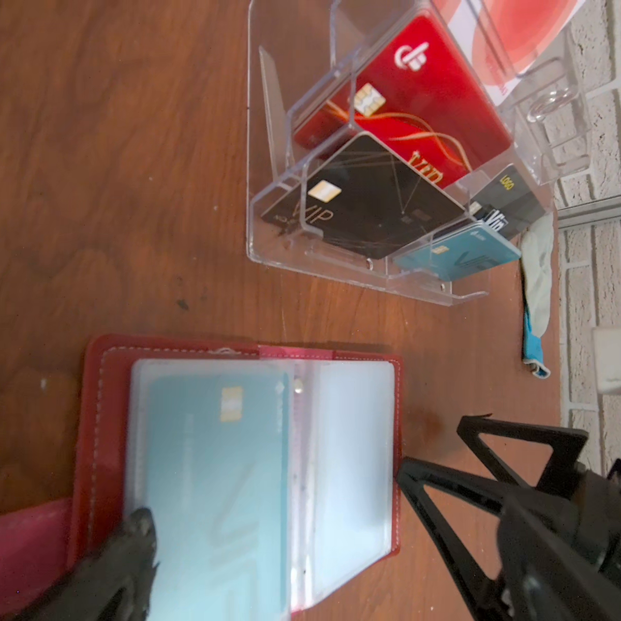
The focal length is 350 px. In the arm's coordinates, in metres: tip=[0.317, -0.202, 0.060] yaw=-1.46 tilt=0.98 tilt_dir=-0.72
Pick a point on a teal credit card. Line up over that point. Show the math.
Teal credit card: pixel (208, 432)
Spot straight below the gripper: (239, 491)
Error right in the image ≈ -0.013 m
Error up in the image ≈ 0.021 m
Image right, in the arm's axes = (cos(yaw), sin(yaw)) = (cos(-1.46), sin(-1.46)) = (0.111, -0.994)
Image up, in the arm's axes = (-sin(yaw), cos(yaw)) = (0.994, 0.111)
Move = error right · image right + error up · image up = -0.013 · (0.111, -0.994) + 0.021 · (0.994, 0.111) = (0.019, 0.015) m
Goal = tip + move = (0.317, -0.202) + (0.019, 0.015) = (0.336, -0.187) m
Distance to move = √(0.019² + 0.015²) = 0.024 m
Already lined up (within 0.02 m)? 0.024 ≥ 0.02, so no
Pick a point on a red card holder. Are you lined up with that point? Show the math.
Red card holder: pixel (115, 352)
Spot straight below the gripper: (239, 491)
Error right in the image ≈ -0.039 m
Error up in the image ≈ 0.044 m
Image right, in the arm's axes = (cos(yaw), sin(yaw)) = (cos(-1.46), sin(-1.46)) = (0.111, -0.994)
Image up, in the arm's axes = (-sin(yaw), cos(yaw)) = (0.994, 0.111)
Move = error right · image right + error up · image up = -0.039 · (0.111, -0.994) + 0.044 · (0.994, 0.111) = (0.039, 0.044) m
Goal = tip + move = (0.317, -0.202) + (0.039, 0.044) = (0.356, -0.158) m
Distance to move = √(0.039² + 0.044²) = 0.059 m
Lined up (within 0.02 m)? 0.059 ≥ 0.02, so no
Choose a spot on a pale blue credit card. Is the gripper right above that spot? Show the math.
Pale blue credit card: pixel (473, 249)
Spot straight below the gripper: (239, 491)
Error right in the image ≈ 0.141 m
Error up in the image ≈ 0.108 m
Image right, in the arm's axes = (cos(yaw), sin(yaw)) = (cos(-1.46), sin(-1.46)) = (0.111, -0.994)
Image up, in the arm's axes = (-sin(yaw), cos(yaw)) = (0.994, 0.111)
Move = error right · image right + error up · image up = 0.141 · (0.111, -0.994) + 0.108 · (0.994, 0.111) = (0.123, -0.128) m
Goal = tip + move = (0.317, -0.202) + (0.123, -0.128) = (0.440, -0.330) m
Distance to move = √(0.123² + (-0.128)²) = 0.178 m
Lined up (within 0.02 m)? 0.178 ≥ 0.02, so no
